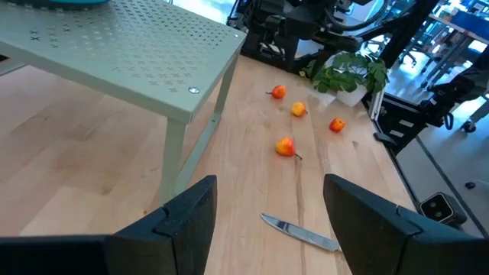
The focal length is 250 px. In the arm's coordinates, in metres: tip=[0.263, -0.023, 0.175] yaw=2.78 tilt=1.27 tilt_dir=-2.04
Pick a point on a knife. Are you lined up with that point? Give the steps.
Knife: at (284, 226)
Going straight down, the gripper lands: below the image
Error right in the image ≈ 0.101 m
Error up in the image ≈ 0.104 m
Image right, in the arm's axes = (cos(yaw), sin(yaw)) = (cos(2.78), sin(2.78)) = (-0.935, 0.354)
Image up, in the arm's axes = (-sin(yaw), cos(yaw)) = (-0.354, -0.935)
Move = error right * image right + error up * image up = 0.101 * (-0.935, 0.354) + 0.104 * (-0.354, -0.935) = (-0.131, -0.061) m
New position = tip + move = (0.263, -0.023) + (-0.131, -0.061) = (0.132, -0.084) m
Distance to move = sqrt((-0.131)^2 + (-0.061)^2) = 0.145 m
Lined up (within 0.02 m)? 0.145 >= 0.02, so no
